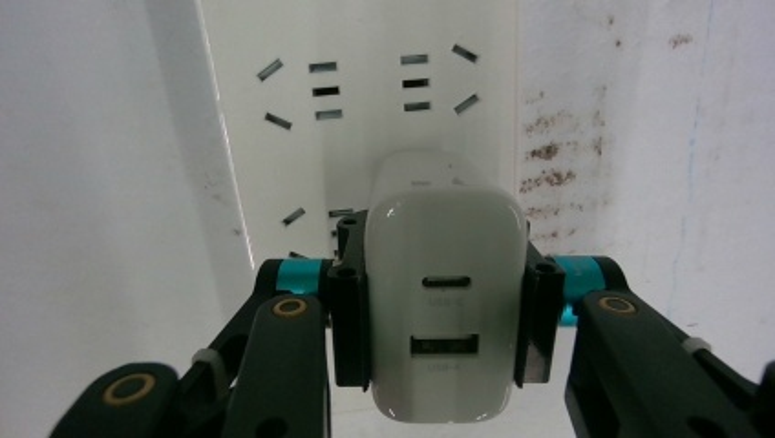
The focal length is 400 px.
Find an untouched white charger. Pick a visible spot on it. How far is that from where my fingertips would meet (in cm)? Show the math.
Where the fingertips would meet: pixel (418, 241), depth ≈ 11.2 cm
Untouched white charger: pixel (445, 243), depth ≈ 7.6 cm
Forward = object depth − fingertip depth = 7.6 − 11.2 = -3.6 cm
Right of the fingertips ≈ 0.2 cm
Down from the fingertips ≈ -0.2 cm
Total distance = √(forward² + right² + down²) = √((-3.6)² + 0.2² + (-0.2)²) = 3.6 cm
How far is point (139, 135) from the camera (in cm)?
13.7
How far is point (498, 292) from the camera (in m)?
0.079
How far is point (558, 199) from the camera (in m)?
0.156
